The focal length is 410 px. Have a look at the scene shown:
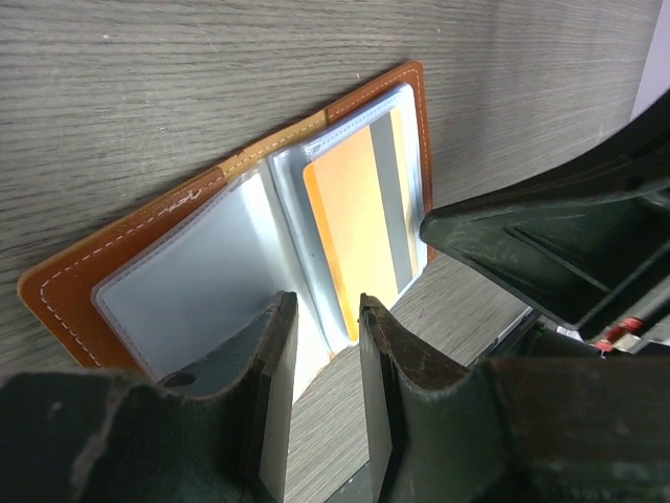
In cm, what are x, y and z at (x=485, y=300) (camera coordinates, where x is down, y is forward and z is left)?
(3.6, 31.4, -11.4)

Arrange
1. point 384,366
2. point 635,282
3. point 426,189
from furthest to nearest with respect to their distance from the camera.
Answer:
point 426,189 > point 635,282 > point 384,366

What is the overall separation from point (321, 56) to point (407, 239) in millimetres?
89

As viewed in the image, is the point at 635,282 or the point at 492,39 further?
the point at 492,39

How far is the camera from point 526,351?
1.256 feet

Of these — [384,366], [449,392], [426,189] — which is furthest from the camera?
[426,189]

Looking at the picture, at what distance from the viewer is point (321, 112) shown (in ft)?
0.464

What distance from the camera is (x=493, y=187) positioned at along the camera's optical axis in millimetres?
266

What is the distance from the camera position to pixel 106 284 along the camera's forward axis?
4.12 inches

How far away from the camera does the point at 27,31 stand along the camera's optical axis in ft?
0.274

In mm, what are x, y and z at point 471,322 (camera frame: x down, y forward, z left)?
(51, 305, -101)

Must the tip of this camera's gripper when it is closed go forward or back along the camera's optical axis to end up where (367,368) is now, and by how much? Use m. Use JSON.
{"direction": "back", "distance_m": 0.041}

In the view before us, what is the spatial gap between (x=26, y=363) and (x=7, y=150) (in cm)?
5.1

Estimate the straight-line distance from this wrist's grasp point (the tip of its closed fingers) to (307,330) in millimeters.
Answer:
21

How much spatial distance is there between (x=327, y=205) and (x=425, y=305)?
12.2cm

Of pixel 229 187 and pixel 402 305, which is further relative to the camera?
pixel 402 305

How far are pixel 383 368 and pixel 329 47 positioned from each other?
0.110 m

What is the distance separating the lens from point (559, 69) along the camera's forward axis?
29.1 cm

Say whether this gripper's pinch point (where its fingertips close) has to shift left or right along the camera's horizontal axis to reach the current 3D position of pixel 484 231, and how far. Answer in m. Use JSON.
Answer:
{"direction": "right", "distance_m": 0.067}

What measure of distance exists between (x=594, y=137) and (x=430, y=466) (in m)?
0.451

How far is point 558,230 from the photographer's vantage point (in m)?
0.172

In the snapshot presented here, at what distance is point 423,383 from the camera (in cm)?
7.0

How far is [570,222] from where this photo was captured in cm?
16.9

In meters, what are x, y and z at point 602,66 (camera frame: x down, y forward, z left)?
(-0.166, 0.360, -0.236)

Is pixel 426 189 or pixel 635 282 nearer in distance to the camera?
pixel 635 282

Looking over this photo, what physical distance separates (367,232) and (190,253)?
0.245ft

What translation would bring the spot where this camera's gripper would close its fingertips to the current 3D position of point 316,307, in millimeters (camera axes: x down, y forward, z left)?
(3, 15, 4)
